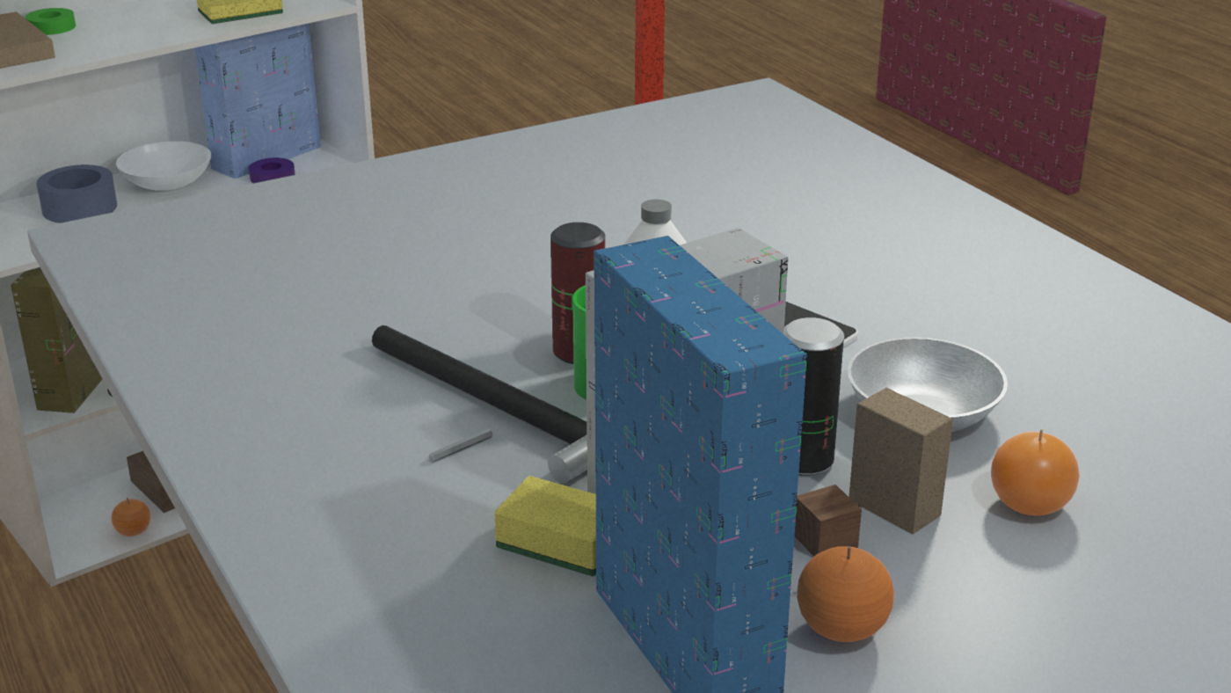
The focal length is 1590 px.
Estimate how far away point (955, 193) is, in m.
1.94
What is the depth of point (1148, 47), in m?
4.66
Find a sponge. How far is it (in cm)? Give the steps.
Position in the image: (549, 525)
Opposite edges: (540, 560), (561, 485)
Apparent size = sqrt((561 - 540)**2 + (560 - 485)**2) = 78 px
Physical size ~ 6.6 cm
Distance = focal length * physical size / apparent size = 1590 * 6.6 / 78 = 134.5 cm
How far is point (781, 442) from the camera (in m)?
1.01
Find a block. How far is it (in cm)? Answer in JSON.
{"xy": [826, 520], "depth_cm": 128.1}
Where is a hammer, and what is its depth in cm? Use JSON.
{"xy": [495, 397], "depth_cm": 148.6}
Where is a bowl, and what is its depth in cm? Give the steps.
Position in the image: (931, 376)
Opposite edges: (856, 353), (998, 402)
Apparent size = sqrt((998 - 856)**2 + (402 - 353)**2) = 150 px
Physical size ~ 13.9 cm
Distance = focal length * physical size / apparent size = 1590 * 13.9 / 150 = 147.3 cm
